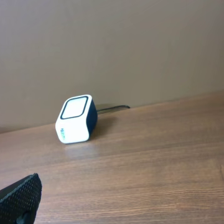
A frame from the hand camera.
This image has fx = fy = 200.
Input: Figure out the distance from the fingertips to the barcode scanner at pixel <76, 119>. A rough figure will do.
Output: 0.45 m away.
